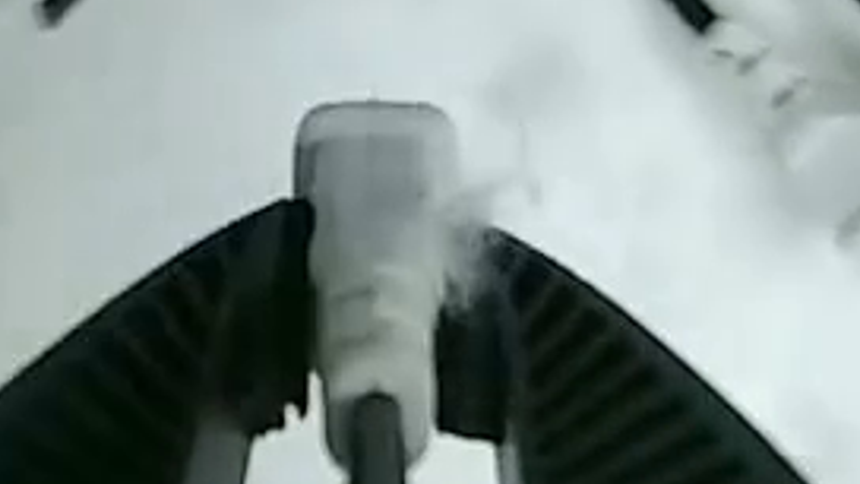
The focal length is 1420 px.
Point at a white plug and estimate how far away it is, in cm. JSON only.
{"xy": [371, 181], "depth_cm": 13.2}
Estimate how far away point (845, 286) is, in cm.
21.8
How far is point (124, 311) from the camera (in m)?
0.119
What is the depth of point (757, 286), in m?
0.217
